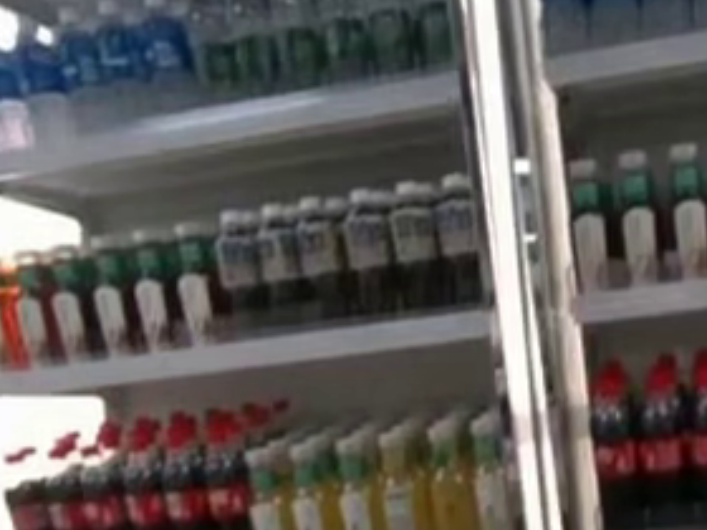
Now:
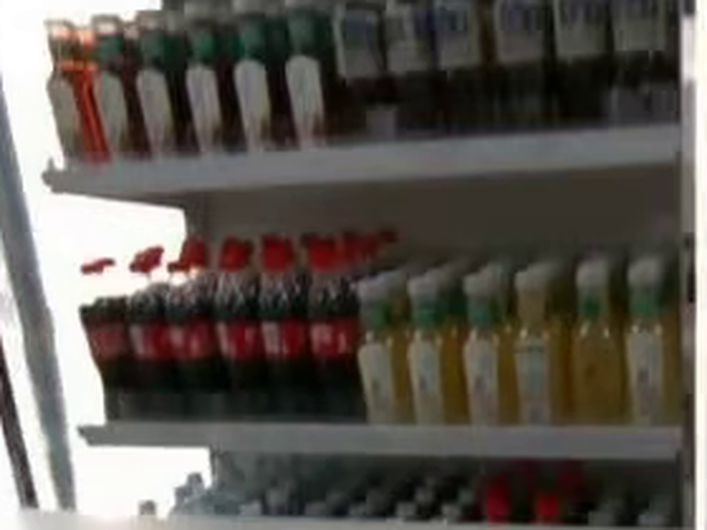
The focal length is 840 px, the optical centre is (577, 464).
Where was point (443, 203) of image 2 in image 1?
[315, 383]
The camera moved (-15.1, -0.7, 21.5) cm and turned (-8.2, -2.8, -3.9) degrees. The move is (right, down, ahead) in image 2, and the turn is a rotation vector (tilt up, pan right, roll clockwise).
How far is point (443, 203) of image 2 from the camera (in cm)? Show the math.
In image 1: (315, 383)
Lens distortion: small
Without the rotation = (315, 383) rotated by (8.2, 2.8, 3.9) degrees = (364, 245)
Disparity in x = 364 − 443 = -79 px
Pixels from centre = 364 − 577 = -213 px
Depth = (focal length × move right − pixels from centre × move ahead) / disparity = (840 × (-15.1) − (-213) × 21.5) / (-79) = (-12684 − (-4579.5)) / (-79) = -8104.5 / (-79) = 102.6 cm
